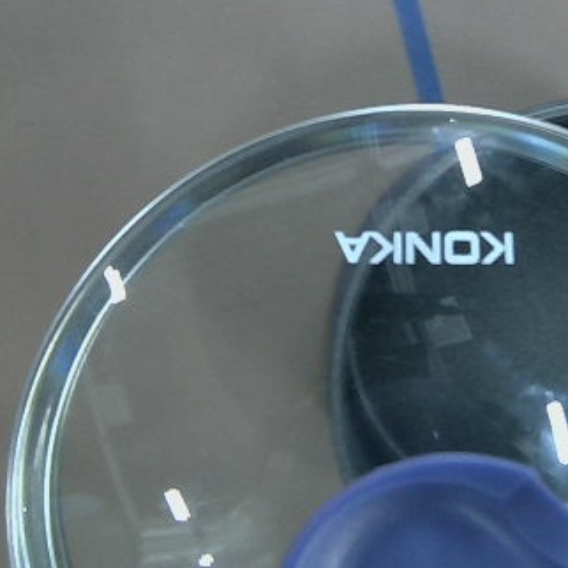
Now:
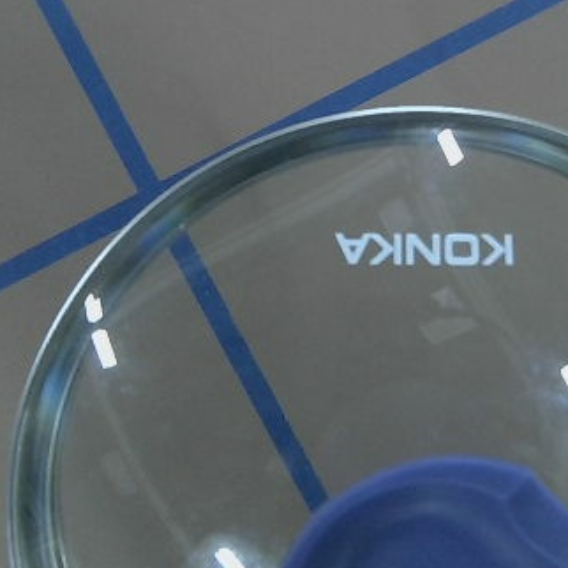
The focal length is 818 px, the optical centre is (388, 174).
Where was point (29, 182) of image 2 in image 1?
out of view
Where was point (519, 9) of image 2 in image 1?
out of view
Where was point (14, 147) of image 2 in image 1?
out of view
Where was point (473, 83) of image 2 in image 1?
out of view
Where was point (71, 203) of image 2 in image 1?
out of view
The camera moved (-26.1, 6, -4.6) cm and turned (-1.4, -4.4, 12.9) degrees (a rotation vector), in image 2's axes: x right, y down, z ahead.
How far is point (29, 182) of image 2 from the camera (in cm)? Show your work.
Same point in image 1: out of view, so can't triangulate
Depth ≈ 34.6 cm
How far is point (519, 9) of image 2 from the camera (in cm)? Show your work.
Same point in image 1: out of view, so can't triangulate
Depth ≈ 35.8 cm
